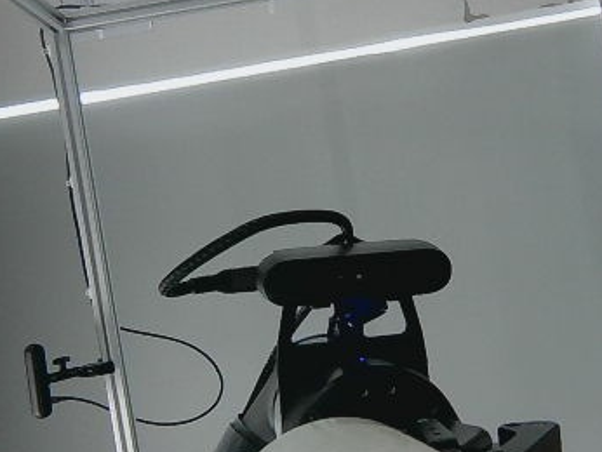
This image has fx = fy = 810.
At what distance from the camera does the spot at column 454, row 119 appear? about 8.5 feet
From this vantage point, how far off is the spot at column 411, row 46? about 8.6 feet
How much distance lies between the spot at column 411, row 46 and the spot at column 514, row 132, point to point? about 1.4 feet
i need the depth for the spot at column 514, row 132 about 8.4 feet
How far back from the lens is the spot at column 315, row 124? about 8.7 feet
